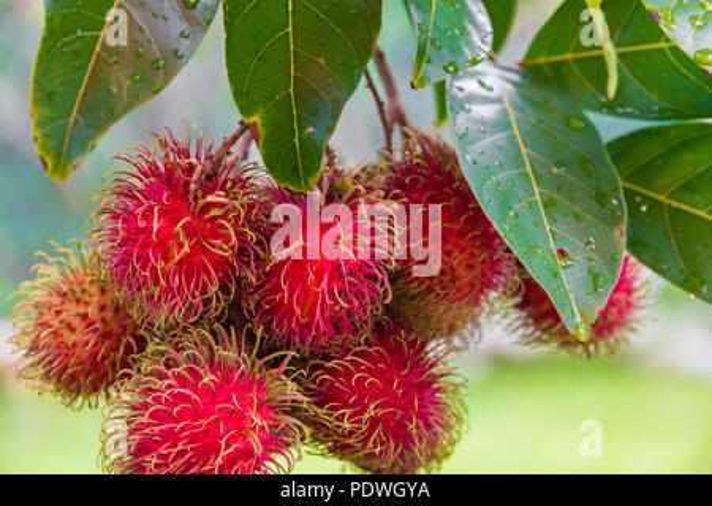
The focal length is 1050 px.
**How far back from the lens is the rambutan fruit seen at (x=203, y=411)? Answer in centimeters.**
Somewhere near 29.3 centimeters.

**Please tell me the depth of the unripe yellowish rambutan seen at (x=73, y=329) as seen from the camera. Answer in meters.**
Approximately 0.322 meters.

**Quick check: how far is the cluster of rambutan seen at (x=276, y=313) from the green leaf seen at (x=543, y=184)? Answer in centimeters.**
8.6 centimeters or so.

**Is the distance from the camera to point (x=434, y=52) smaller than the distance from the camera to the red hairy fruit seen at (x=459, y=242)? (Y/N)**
Y.

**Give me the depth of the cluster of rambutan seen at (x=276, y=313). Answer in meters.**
Estimated at 0.298 meters.

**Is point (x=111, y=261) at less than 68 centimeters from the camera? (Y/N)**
Y.

